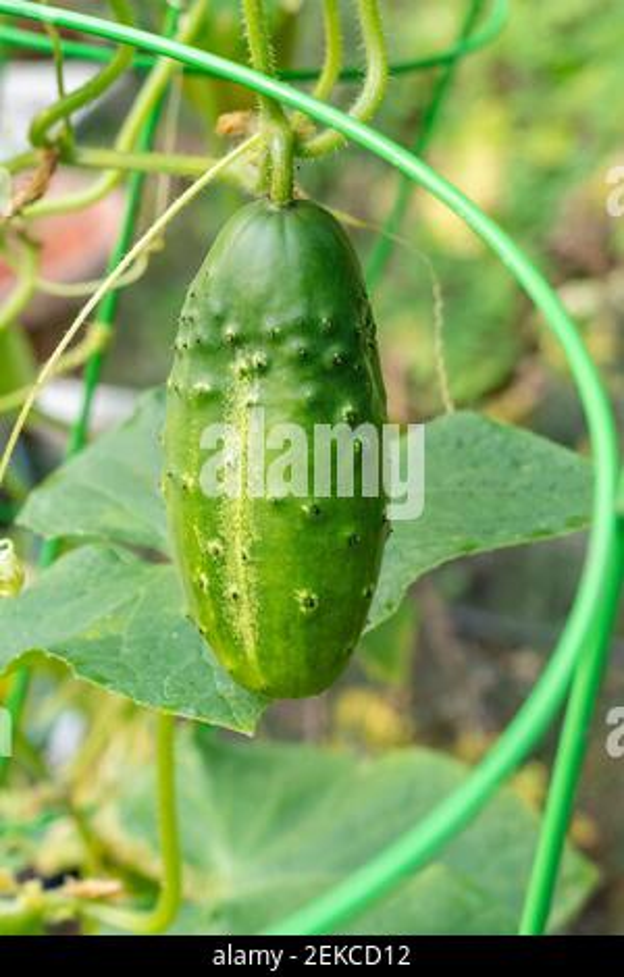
(1) Let me know the length of the cucumber located at x=302, y=379.
Solution: approx. 10.4 centimetres
(2) Which one is deeper in the image, the large green leaf located at x=450, y=524 or the cucumber located at x=302, y=379?
Solution: the large green leaf
(3) Tell me how wide the cucumber located at x=302, y=379 is.
Solution: approx. 4.6 centimetres
